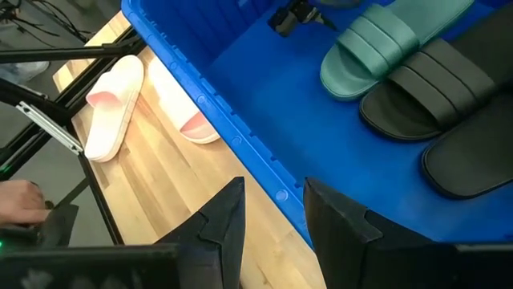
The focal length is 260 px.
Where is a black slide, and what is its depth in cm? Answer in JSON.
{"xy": [444, 83], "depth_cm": 31.9}
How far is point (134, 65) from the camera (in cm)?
59.3
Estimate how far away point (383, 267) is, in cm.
5.5
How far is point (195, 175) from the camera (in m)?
0.477
